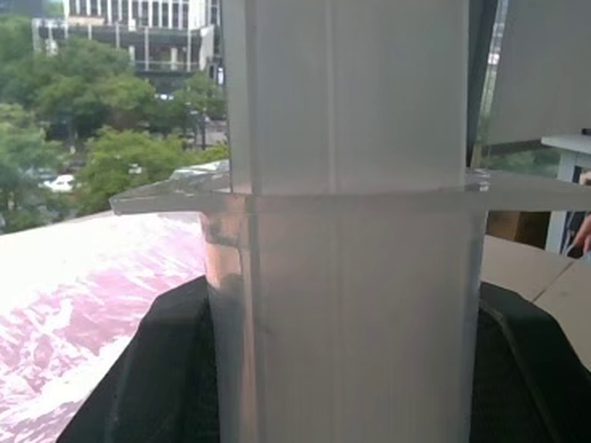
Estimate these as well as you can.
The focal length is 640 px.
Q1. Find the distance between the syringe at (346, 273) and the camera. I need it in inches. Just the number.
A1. 3.0

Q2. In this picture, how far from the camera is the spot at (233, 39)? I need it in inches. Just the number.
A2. 3.0

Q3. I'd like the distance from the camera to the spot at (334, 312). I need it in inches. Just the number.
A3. 3.0

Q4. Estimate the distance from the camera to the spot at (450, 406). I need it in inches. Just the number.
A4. 3.1

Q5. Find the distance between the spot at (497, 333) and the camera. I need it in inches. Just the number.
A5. 3.1

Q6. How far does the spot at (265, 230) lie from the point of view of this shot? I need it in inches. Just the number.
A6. 2.9

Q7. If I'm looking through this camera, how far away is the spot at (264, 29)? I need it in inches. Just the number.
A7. 3.0

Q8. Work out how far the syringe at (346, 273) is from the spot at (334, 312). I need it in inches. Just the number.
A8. 0.2

